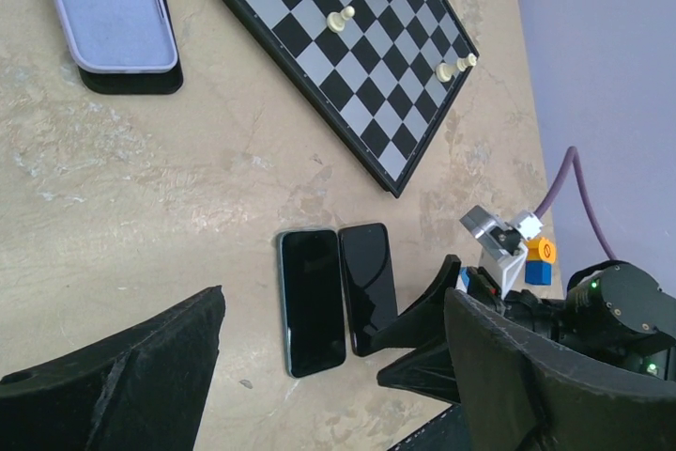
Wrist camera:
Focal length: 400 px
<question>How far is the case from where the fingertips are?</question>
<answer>Around 29.8 centimetres to the case.</answer>
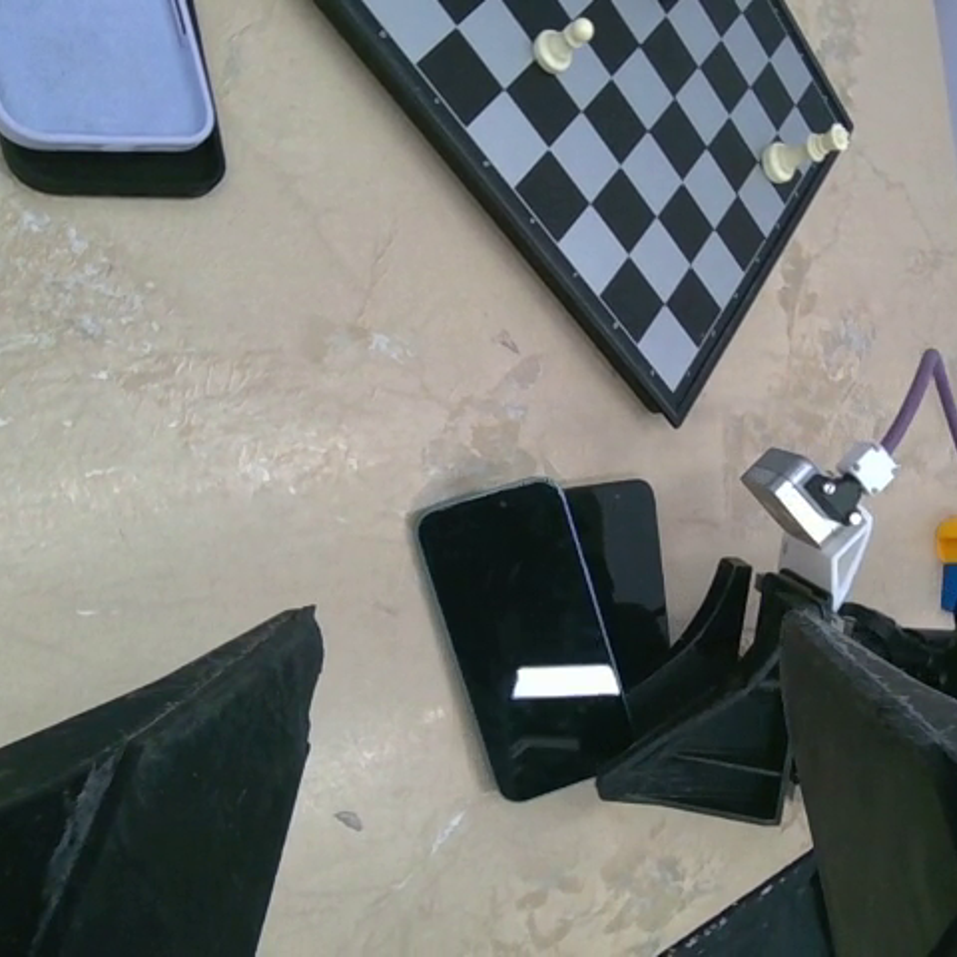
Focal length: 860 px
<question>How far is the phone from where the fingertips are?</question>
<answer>Around 26.9 centimetres to the phone.</answer>
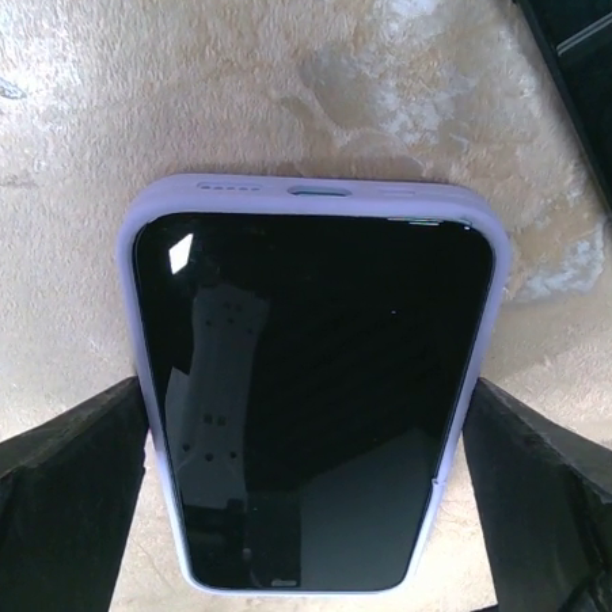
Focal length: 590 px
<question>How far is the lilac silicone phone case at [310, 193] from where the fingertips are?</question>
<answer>Around 6.0 centimetres to the lilac silicone phone case.</answer>
